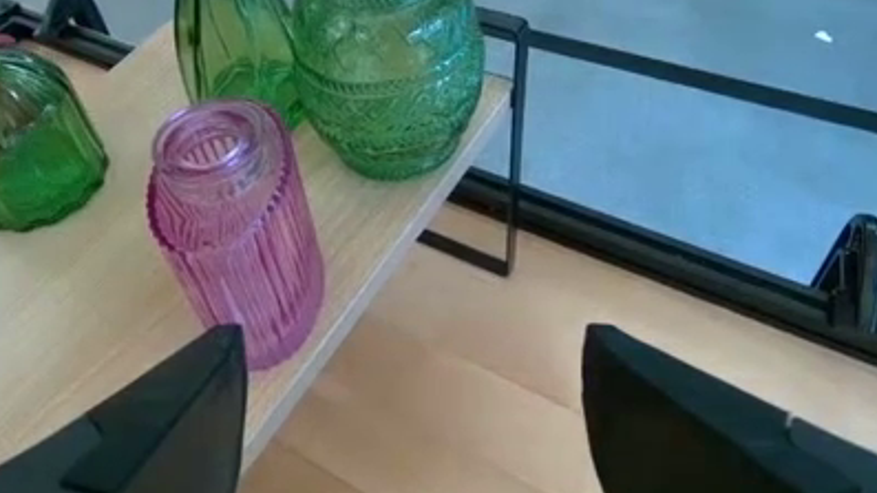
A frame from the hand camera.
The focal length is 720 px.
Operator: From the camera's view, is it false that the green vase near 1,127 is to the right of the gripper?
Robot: Yes
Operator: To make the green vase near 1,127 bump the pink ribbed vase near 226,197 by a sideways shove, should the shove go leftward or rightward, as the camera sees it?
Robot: Rightward
